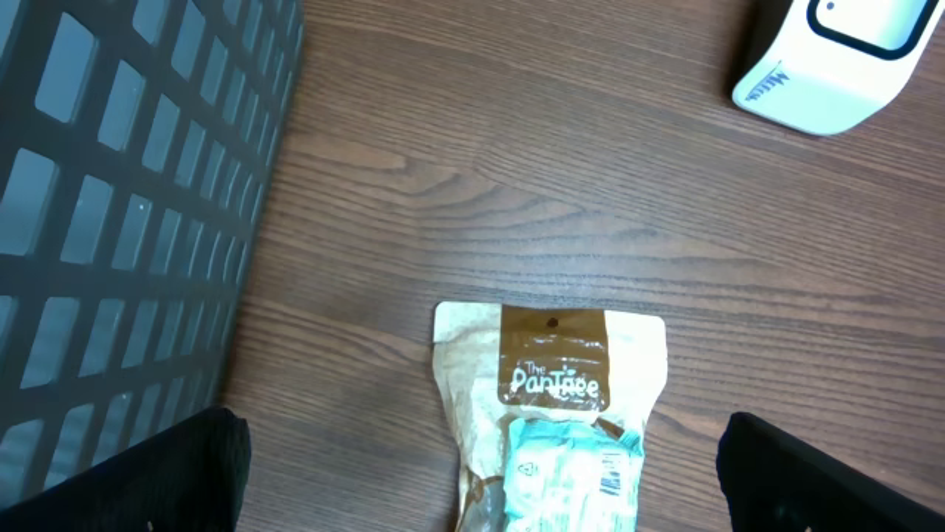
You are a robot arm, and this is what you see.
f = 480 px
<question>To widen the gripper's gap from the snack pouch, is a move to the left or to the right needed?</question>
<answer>left</answer>
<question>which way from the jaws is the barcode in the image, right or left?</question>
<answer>right</answer>
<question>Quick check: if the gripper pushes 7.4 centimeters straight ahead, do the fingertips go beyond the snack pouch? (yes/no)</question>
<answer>No</answer>
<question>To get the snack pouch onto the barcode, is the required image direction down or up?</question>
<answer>down</answer>
